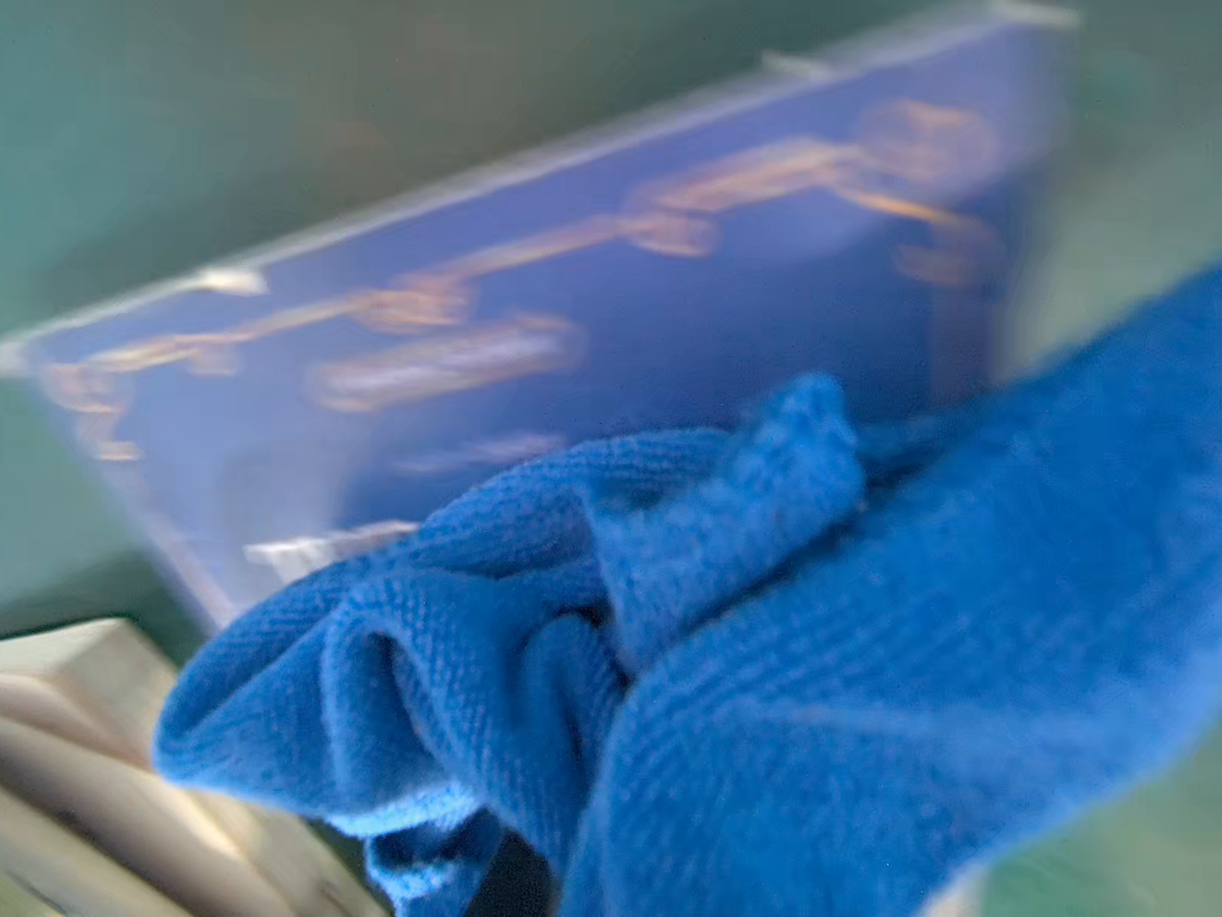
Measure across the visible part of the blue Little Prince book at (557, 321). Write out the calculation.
Real size ~ 15.2 cm
Edge pixels: (91, 464), (1043, 172)
Size in pixels = sqrt((1043 - 91)**2 + (464 - 172)**2) = 996 px
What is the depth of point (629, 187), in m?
0.062
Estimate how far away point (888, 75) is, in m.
0.055
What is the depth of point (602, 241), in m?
0.065
